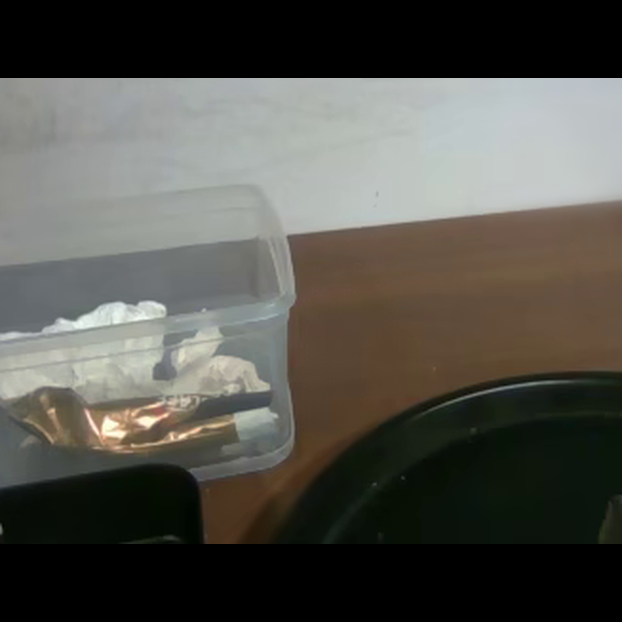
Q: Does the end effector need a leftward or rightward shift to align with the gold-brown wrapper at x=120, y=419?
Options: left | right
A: left
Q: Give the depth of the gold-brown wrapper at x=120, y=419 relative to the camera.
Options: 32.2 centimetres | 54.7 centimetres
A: 32.2 centimetres
